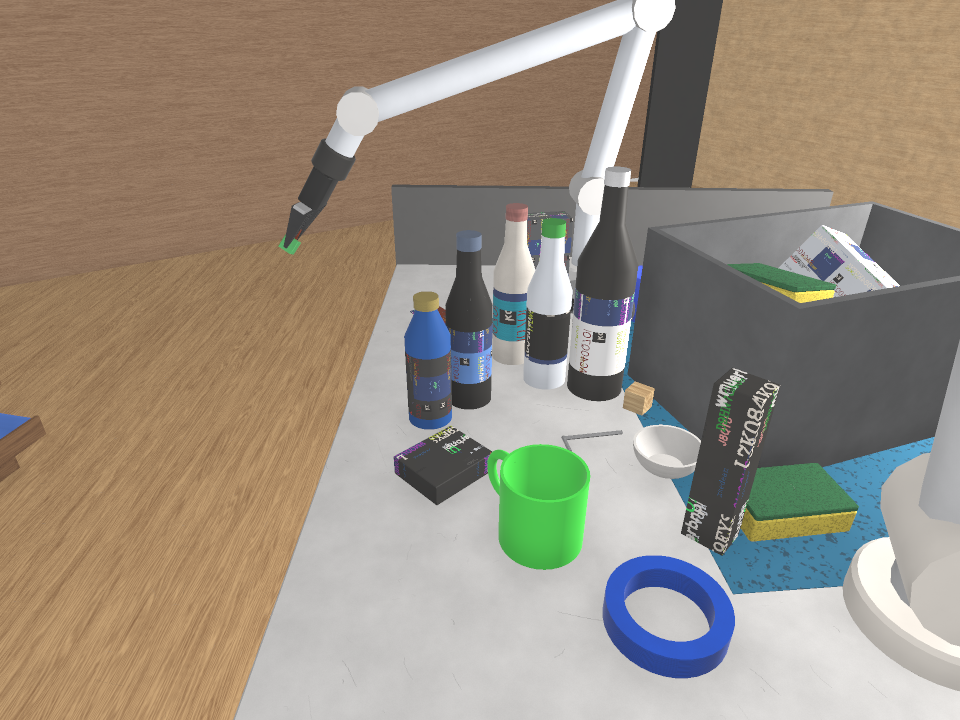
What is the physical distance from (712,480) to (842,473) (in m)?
0.242

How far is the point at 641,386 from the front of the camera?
0.846 meters

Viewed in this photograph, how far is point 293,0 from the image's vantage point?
3.419 meters

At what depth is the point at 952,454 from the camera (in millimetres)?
468

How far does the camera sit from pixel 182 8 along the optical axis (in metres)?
3.173

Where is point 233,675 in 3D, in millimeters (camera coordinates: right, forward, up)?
(-544, 1409, -696)

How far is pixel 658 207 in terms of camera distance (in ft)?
4.265

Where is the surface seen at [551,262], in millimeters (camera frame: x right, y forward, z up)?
(91, 815, 124)

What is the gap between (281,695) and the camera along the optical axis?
0.500 metres

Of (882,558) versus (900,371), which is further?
(900,371)

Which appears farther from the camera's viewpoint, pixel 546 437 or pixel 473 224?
pixel 473 224

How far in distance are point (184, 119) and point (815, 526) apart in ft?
11.920

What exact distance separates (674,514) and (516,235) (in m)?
0.414

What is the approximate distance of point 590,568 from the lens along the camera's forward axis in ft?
2.012

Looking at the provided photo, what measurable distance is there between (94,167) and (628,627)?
3.643 meters

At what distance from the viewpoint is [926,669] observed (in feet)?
1.662

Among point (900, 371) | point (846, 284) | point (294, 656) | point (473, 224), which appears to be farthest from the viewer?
point (473, 224)
